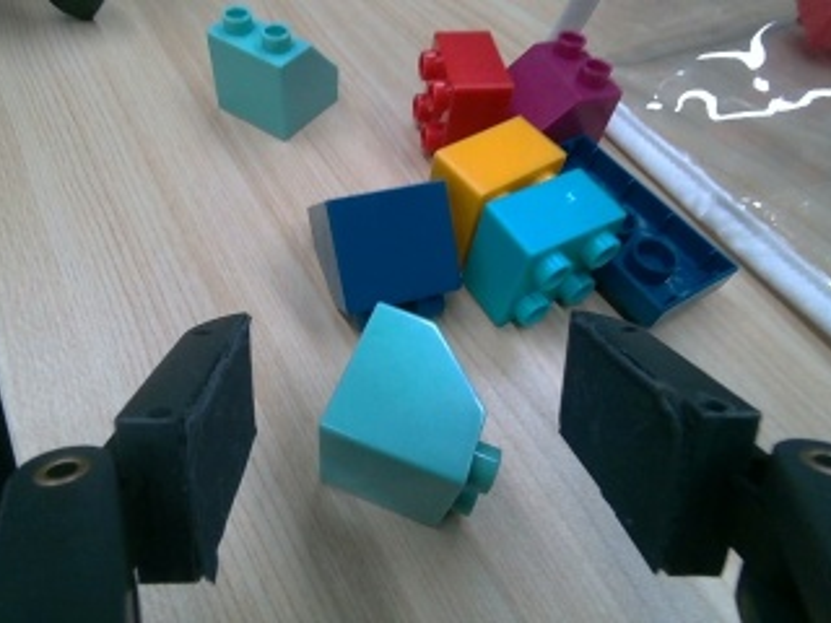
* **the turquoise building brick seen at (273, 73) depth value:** 17.6 cm.
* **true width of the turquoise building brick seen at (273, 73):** 4.4 cm.
